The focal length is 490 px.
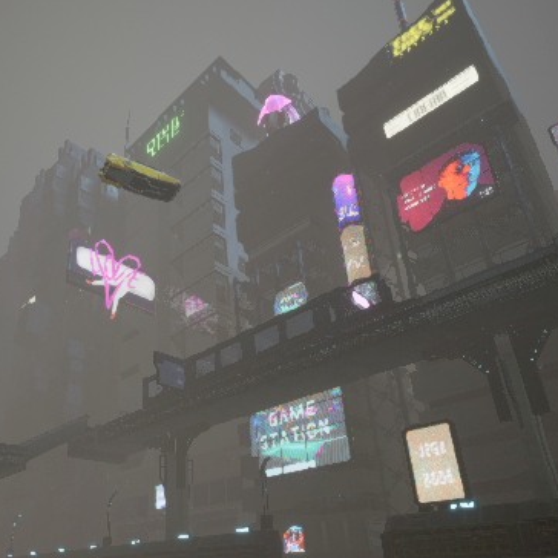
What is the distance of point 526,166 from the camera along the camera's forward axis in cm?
4042

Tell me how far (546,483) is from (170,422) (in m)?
25.7

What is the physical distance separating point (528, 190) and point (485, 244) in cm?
555

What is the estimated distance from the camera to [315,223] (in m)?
51.8

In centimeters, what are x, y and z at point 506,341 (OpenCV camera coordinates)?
(1487, 443, 3485)

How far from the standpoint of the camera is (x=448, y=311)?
26.1 meters

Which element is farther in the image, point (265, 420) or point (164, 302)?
point (164, 302)

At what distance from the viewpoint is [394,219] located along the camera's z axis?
41.0m

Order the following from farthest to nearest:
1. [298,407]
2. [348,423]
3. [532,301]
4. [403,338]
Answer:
[298,407] → [348,423] → [403,338] → [532,301]

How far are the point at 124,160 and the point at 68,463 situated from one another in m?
56.9

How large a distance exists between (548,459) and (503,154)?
21.6 meters

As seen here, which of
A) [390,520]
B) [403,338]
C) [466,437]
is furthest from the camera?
[466,437]

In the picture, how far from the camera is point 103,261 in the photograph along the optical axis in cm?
6480

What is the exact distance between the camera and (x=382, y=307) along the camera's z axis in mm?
28188

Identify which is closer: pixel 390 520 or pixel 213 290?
pixel 390 520

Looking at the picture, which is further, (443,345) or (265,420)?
(265,420)

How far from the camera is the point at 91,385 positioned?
7343 cm

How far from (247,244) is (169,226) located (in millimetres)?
23474

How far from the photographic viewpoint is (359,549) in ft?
109

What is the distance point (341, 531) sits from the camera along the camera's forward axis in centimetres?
3457

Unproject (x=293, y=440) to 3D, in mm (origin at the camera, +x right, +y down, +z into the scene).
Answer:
(1163, 13609, 40004)

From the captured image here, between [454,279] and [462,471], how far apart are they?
1587cm

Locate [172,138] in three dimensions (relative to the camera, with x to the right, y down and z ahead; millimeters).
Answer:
(-17833, -22248, 83062)
